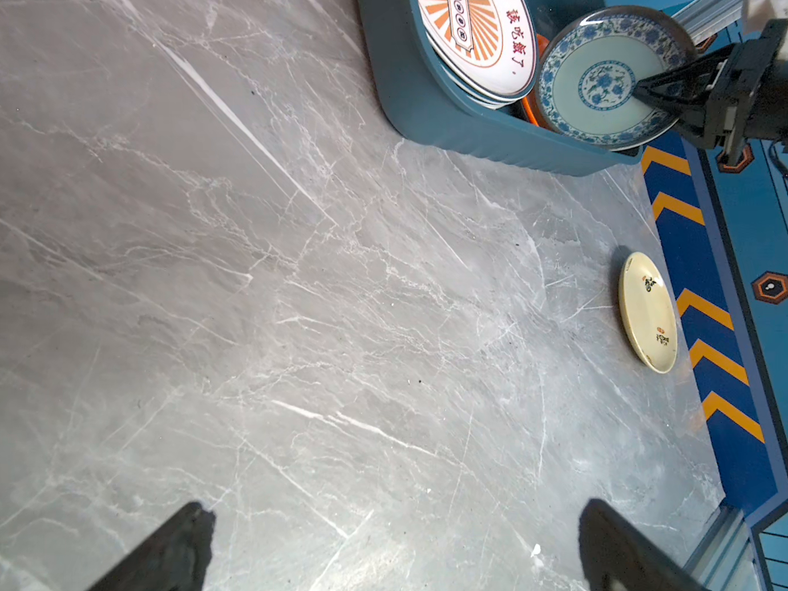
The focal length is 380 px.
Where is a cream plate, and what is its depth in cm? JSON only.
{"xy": [647, 309], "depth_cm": 53.7}
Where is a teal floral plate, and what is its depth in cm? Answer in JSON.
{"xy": [591, 81], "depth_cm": 41.0}
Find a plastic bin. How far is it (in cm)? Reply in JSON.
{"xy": [431, 104], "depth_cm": 26.3}
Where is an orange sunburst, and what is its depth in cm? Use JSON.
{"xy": [473, 20], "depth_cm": 34.2}
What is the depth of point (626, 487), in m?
0.417
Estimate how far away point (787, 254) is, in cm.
56.6
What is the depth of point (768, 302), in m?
0.584
